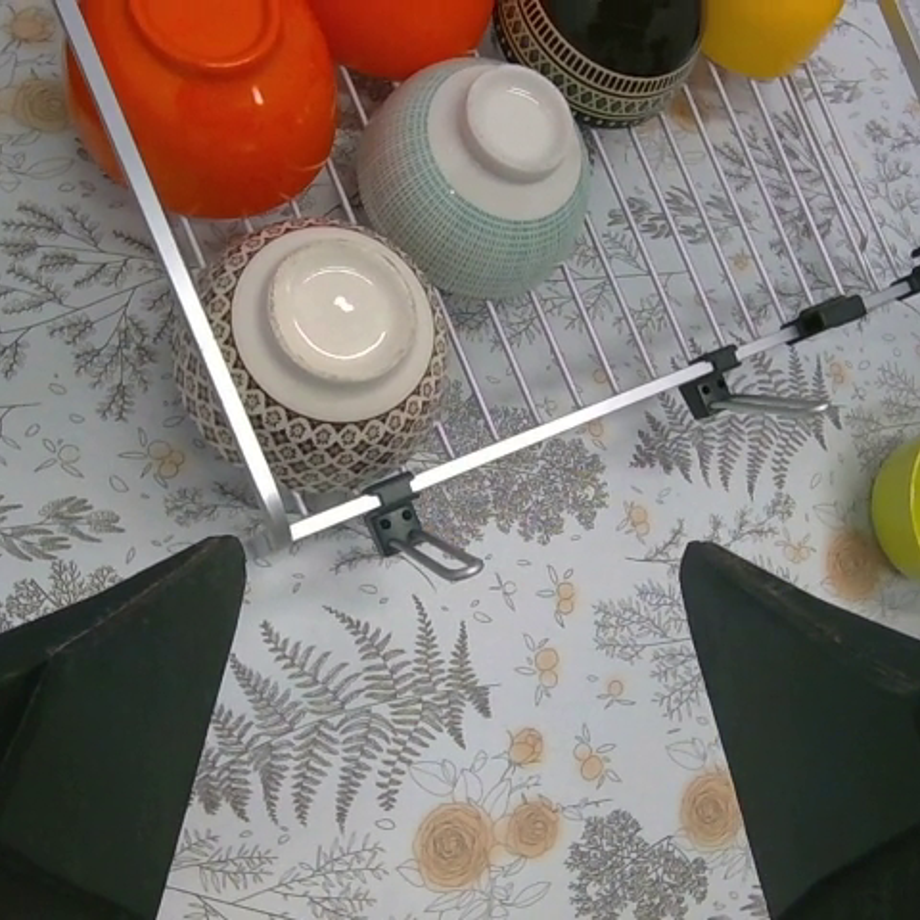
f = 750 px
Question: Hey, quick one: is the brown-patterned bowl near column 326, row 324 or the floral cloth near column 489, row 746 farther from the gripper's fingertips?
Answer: The floral cloth

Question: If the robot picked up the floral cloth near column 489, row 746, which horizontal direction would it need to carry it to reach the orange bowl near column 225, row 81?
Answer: Left

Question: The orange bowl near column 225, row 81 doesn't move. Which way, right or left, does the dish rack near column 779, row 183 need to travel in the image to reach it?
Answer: Left

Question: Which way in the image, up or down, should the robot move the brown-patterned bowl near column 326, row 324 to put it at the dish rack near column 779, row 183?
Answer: Up

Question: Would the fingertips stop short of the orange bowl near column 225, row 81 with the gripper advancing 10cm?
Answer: Yes

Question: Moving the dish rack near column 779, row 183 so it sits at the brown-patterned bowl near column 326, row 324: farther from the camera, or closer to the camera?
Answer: Closer

